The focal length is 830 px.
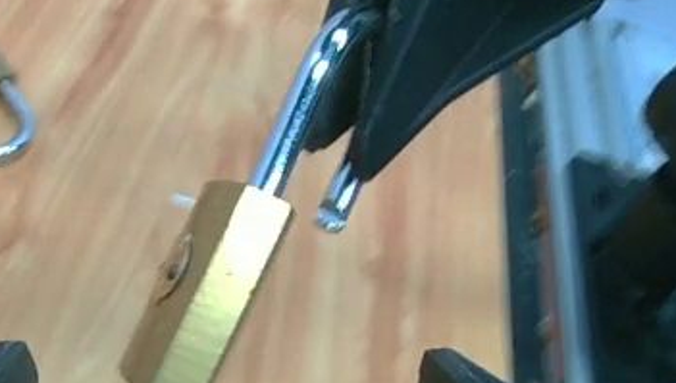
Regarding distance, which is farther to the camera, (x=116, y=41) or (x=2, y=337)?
(x=116, y=41)

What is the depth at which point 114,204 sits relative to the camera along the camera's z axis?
40.8 centimetres

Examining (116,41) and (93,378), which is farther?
(116,41)

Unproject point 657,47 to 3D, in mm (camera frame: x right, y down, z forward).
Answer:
(260, -118, 738)

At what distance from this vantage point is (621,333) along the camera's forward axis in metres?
0.456

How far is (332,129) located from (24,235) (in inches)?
10.31

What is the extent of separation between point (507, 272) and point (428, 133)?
105 millimetres

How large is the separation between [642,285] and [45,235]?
31.7 cm

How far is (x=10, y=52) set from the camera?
46.3cm

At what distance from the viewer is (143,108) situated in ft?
1.530

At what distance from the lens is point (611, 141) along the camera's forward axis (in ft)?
1.979

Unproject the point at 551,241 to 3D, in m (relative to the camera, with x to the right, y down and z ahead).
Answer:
(0.122, 0.030, 0.506)

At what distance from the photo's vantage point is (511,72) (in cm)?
64.9

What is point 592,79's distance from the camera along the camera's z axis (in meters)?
0.660

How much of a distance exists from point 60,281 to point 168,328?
25.2cm

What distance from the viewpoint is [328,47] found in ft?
0.509

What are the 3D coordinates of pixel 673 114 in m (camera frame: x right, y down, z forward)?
(0.156, -0.035, 0.420)

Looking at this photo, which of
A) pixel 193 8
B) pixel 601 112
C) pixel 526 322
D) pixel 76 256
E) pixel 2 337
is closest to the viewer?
pixel 2 337

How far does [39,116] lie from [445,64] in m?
0.318

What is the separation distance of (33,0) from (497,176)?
1.008ft

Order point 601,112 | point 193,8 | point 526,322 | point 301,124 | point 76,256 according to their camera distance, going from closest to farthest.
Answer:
point 301,124 → point 76,256 → point 526,322 → point 193,8 → point 601,112

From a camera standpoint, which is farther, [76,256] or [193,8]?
[193,8]

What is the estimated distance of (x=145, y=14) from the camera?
0.534 meters
